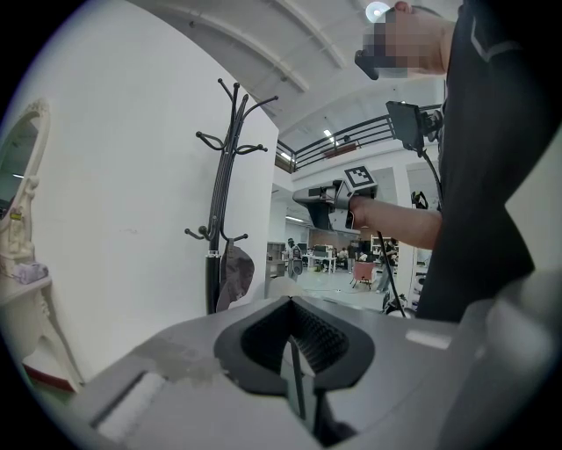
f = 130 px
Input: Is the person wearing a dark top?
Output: Yes, the person's top is dark.
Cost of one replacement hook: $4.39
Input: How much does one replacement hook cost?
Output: $4.39
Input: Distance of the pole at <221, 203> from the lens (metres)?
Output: 0.44 m.
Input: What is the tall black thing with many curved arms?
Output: A coat rack
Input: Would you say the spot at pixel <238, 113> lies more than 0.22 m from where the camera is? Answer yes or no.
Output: Yes.
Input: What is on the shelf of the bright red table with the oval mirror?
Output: The table with the oval mirror is white or cream, not bright red, and a small box-like item with a purplish look sits on it.
